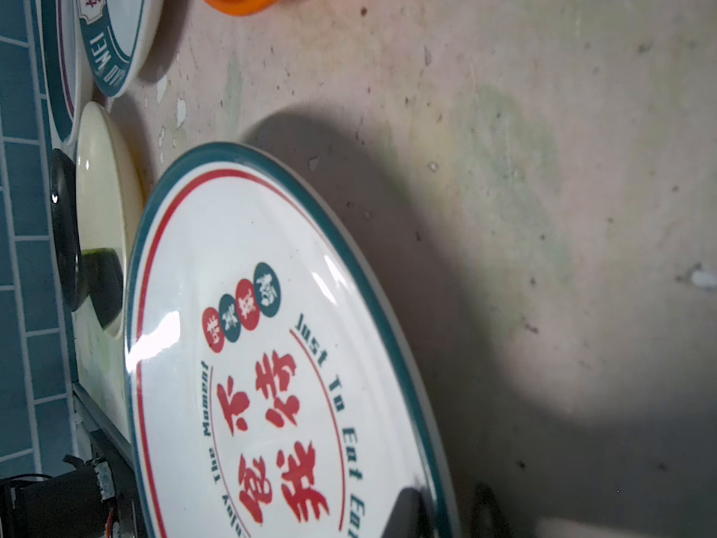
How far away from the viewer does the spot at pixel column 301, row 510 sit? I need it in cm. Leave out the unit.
14.5

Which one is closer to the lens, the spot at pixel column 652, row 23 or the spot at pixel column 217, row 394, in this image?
spot at pixel column 652, row 23

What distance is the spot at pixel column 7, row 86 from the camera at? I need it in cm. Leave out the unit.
67.1

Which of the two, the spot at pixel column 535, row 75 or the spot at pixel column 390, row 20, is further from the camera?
spot at pixel column 390, row 20

